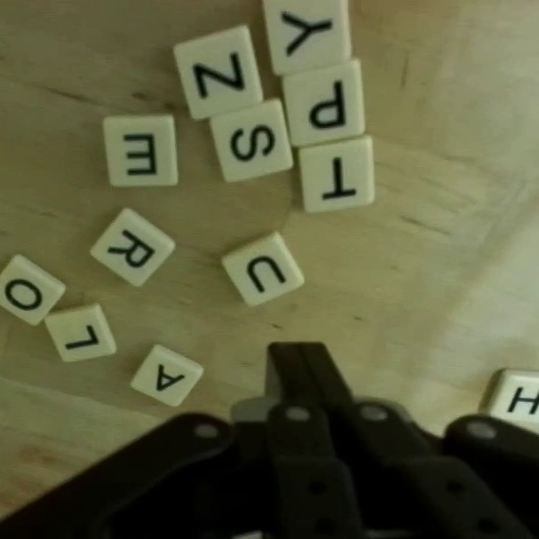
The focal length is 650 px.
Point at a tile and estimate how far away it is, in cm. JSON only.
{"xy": [217, 63], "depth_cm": 15.9}
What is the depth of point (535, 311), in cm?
19.7
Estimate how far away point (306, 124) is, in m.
0.17
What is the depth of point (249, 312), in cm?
20.5
